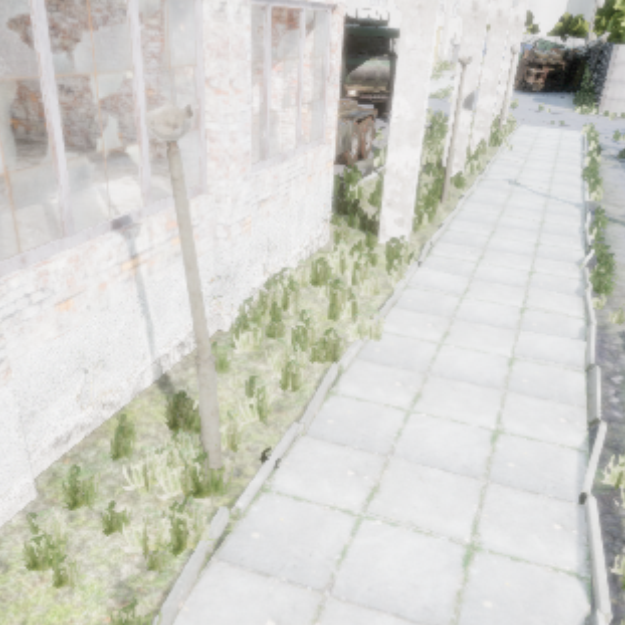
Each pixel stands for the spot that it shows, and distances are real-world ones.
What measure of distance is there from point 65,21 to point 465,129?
10.6 m

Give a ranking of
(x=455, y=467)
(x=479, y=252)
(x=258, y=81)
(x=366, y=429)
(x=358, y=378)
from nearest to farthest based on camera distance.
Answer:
(x=455, y=467), (x=366, y=429), (x=358, y=378), (x=258, y=81), (x=479, y=252)

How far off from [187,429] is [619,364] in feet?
19.7

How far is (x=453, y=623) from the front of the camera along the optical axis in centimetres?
458

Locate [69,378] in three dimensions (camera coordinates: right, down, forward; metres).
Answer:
(-2.34, 0.68, 6.25)

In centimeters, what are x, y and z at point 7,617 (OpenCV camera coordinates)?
(-221, 223, 448)

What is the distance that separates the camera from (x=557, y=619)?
15.3 feet

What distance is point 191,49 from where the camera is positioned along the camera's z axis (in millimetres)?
7926

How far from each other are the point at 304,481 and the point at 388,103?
1102 inches

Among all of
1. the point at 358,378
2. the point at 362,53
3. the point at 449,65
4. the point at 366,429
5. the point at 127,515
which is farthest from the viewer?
the point at 449,65

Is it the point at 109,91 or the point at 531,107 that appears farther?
the point at 531,107

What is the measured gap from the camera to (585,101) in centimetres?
4355

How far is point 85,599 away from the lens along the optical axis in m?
4.66

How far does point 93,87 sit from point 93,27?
1071 millimetres

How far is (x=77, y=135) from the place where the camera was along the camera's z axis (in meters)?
14.3

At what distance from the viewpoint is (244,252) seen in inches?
357

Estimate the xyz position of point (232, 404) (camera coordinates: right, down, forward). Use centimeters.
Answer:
(-92, 110, 734)

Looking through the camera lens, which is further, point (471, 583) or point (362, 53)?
point (362, 53)

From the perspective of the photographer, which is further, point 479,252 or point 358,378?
point 479,252

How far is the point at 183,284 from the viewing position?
317 inches

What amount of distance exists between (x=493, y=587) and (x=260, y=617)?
1.90 m

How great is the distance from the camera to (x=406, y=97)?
12.4 m

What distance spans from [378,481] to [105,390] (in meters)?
3.04
